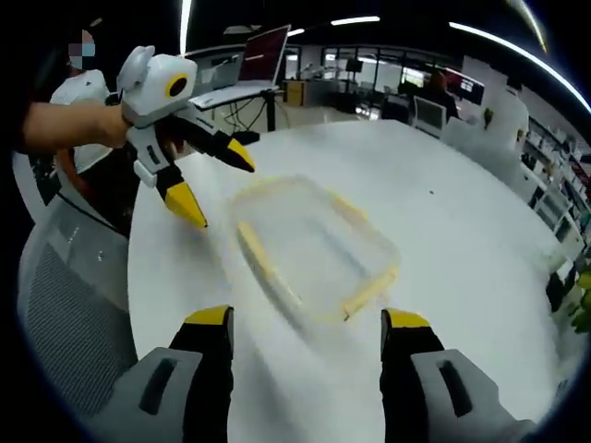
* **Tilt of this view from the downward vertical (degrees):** 46°
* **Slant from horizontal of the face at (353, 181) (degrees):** 0°
